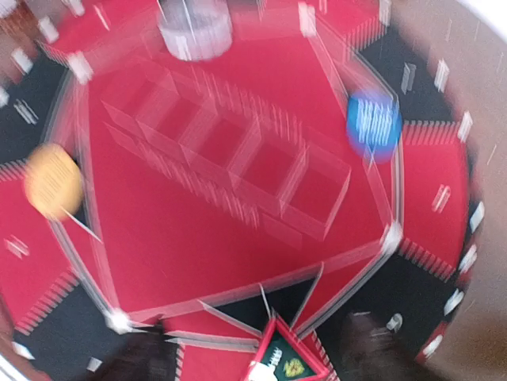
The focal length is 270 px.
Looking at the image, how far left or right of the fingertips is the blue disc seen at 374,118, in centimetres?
right 9.0 cm
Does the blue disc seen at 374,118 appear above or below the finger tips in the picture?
above
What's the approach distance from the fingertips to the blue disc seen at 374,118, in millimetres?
139 mm
